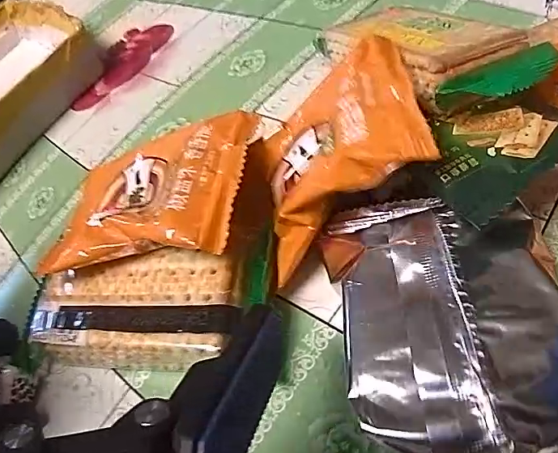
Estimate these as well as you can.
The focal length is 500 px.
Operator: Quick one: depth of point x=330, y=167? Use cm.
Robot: 14.4cm
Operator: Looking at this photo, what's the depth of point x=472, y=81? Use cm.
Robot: 14.3cm
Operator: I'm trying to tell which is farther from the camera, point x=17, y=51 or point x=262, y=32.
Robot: Point x=17, y=51
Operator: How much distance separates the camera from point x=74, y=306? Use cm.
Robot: 17.2cm
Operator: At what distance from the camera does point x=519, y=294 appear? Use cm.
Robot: 11.4cm
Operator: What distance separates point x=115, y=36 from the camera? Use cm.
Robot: 34.0cm
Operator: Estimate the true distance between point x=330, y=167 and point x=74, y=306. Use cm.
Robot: 10.7cm
